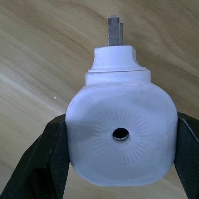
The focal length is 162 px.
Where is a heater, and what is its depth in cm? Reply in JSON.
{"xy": [121, 133], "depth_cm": 8.4}
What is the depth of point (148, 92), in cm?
7.5
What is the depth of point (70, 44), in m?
0.120
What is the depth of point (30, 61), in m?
0.126
